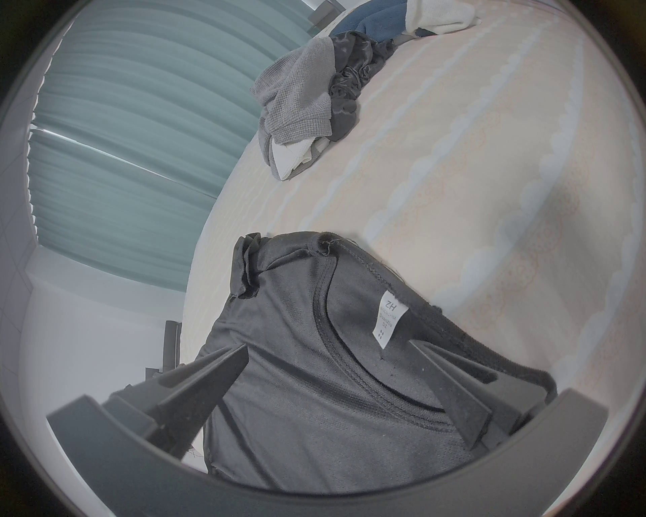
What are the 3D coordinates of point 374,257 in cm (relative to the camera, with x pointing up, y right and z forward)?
(0.1, 3.9, 12.8)

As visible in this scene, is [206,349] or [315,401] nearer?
[315,401]

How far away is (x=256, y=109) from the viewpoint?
0.99m

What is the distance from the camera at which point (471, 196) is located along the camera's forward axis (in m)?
0.09

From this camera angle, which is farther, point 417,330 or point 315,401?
point 315,401

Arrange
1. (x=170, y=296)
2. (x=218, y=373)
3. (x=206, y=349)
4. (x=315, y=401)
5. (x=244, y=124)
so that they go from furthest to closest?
1. (x=170, y=296)
2. (x=244, y=124)
3. (x=206, y=349)
4. (x=315, y=401)
5. (x=218, y=373)

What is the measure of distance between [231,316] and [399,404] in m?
0.28

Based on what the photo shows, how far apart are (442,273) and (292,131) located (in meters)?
0.22

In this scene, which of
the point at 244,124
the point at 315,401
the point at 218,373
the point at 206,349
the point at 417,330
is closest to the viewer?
the point at 218,373

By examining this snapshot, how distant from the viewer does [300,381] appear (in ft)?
0.45

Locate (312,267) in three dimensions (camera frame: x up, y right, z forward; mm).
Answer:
(-8, -10, 165)

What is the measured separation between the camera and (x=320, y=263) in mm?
159

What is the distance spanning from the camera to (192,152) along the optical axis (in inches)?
40.86

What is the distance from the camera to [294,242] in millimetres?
182

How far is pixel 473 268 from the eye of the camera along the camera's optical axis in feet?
0.26

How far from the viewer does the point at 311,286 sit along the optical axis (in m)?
0.16

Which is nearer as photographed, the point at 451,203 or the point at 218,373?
the point at 218,373

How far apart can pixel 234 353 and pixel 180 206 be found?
1.85 metres

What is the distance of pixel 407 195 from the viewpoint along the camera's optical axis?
121mm

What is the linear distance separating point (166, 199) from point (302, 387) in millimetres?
1877

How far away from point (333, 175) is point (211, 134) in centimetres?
144.4

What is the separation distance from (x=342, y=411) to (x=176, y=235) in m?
2.12

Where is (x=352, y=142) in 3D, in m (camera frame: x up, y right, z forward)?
(0.140, 0.035, 0.186)
